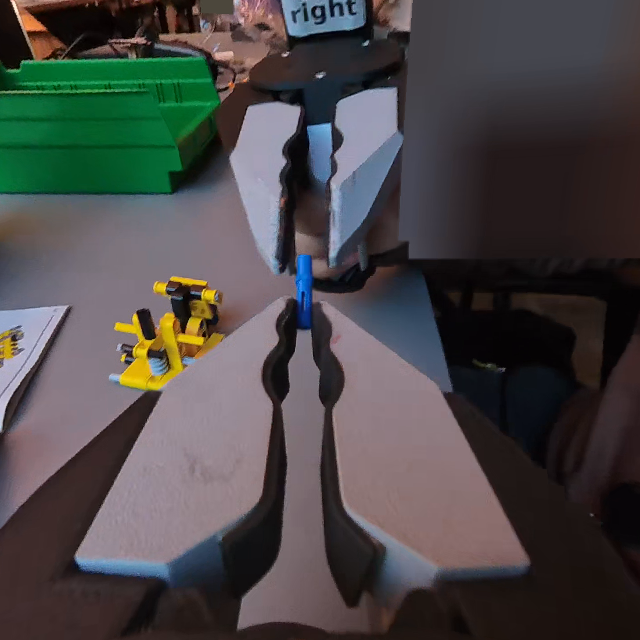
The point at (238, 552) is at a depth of 6.6 cm.
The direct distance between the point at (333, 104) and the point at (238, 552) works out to 20.3 cm.
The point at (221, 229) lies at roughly 43.5 cm from the camera.
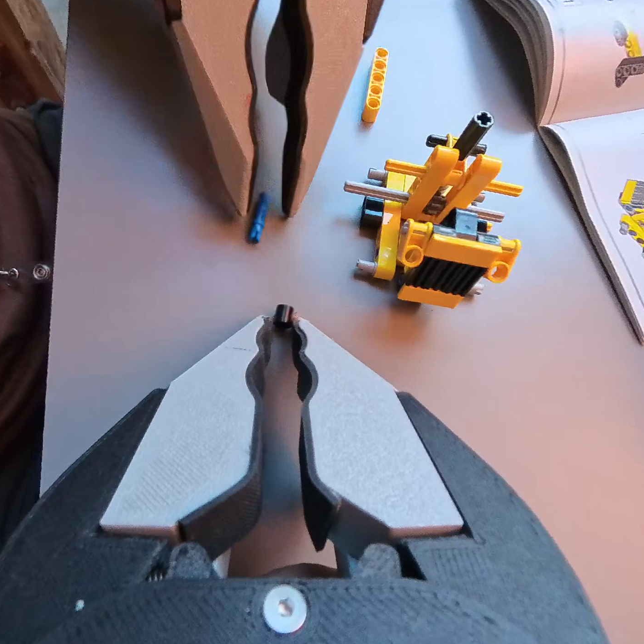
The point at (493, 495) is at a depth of 7.1 cm.
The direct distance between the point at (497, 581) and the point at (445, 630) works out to 1.5 cm.
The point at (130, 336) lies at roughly 14.1 cm from the camera.
